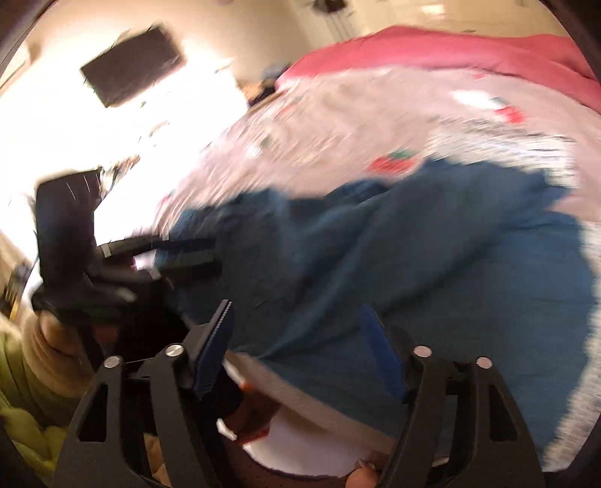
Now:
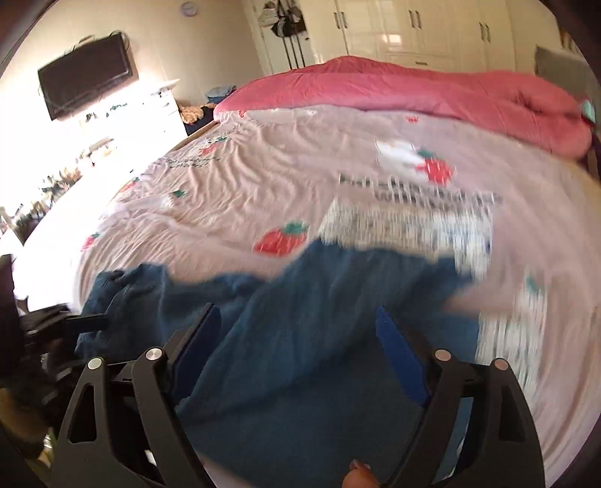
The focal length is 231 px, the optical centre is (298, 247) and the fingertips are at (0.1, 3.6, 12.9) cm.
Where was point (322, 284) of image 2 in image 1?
[449, 185]
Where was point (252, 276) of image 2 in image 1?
[378, 183]
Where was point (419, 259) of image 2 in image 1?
[519, 170]
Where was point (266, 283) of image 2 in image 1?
[396, 185]
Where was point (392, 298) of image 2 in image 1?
[511, 200]
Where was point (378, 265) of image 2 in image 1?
[492, 175]
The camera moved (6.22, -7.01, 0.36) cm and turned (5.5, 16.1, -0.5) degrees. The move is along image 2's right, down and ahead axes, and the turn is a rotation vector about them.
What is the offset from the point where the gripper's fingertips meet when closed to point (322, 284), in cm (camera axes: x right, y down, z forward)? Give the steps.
Match in image 1: (449, 185)
Lens distortion: too large to triangulate
Depth by eye ≈ 20.3 cm
Right of the camera = (x − centre x) × depth ÷ focal length = (322 − 298) × 20.3 ÷ 231 = 2.1 cm
Down from the camera = (y − centre y) × depth ÷ focal length = (284 − 247) × 20.3 ÷ 231 = 3.3 cm
From the fingertips = (right, down, depth) − fingertips = (2.1, 3.3, 20.3) − (0.1, 3.6, 12.9) = (2.0, -0.3, 7.4) cm
Between the fingers? no
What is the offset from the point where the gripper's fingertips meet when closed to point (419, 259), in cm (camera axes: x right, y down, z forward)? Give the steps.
Match in image 1: (519, 170)
Lens distortion: too large to triangulate
Depth by eye ≈ 19.6 cm
Right of the camera ≈ 11.3 cm
Down from the camera ≈ 1.2 cm
From the fingertips = (right, down, depth) − fingertips = (11.3, 1.2, 19.6) − (0.1, 3.6, 12.9) = (11.2, -2.4, 6.7) cm
Between the fingers? no
